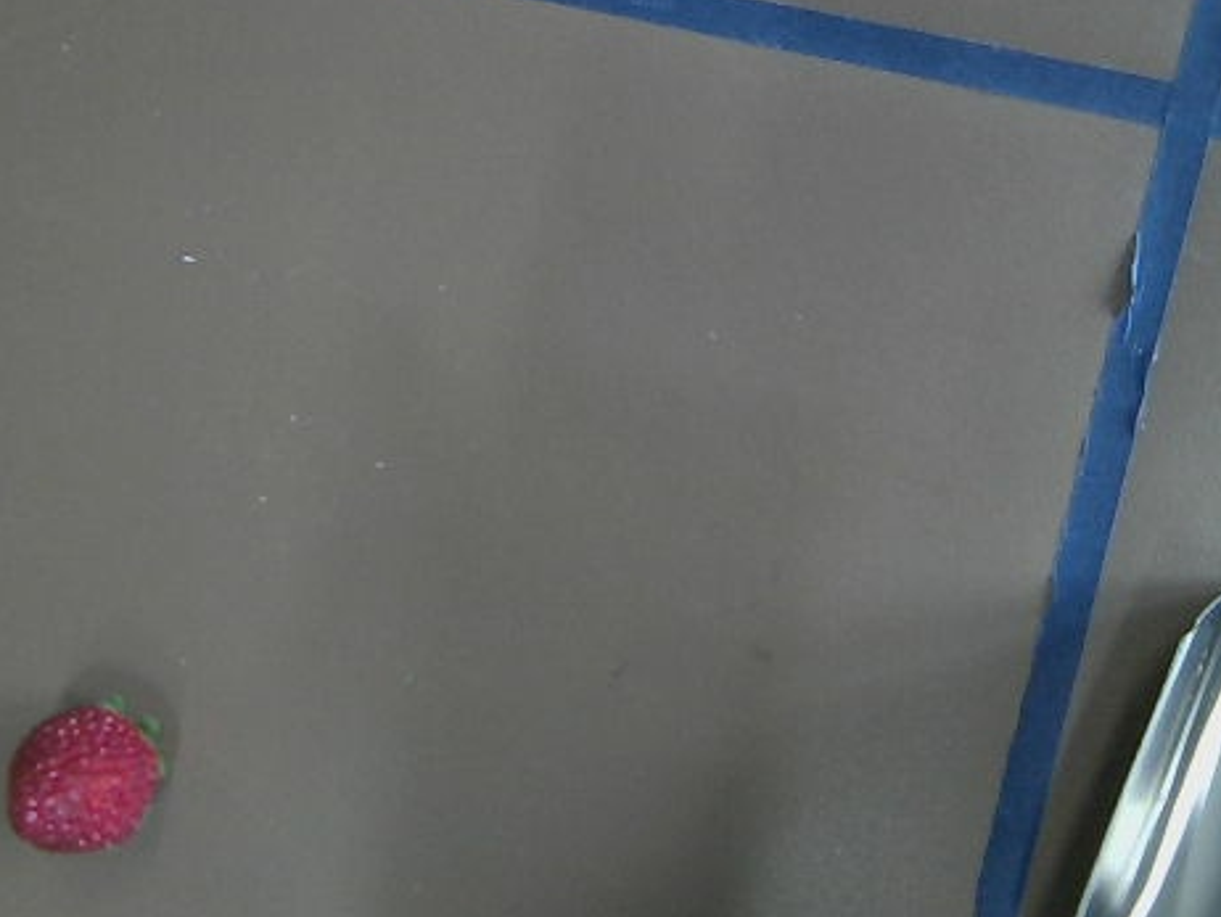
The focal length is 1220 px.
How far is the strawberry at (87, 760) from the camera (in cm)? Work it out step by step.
Real size ≈ 3.0 cm
Edges: (87, 706), (87, 849)
Size in the image = 849 - 706 = 143 px
Distance from the camera = focal length * real size / size in the image = 1220 * 3.0 / 143 = 25.6 cm
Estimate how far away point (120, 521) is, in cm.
28.9
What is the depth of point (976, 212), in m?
0.266
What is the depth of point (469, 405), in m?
0.279
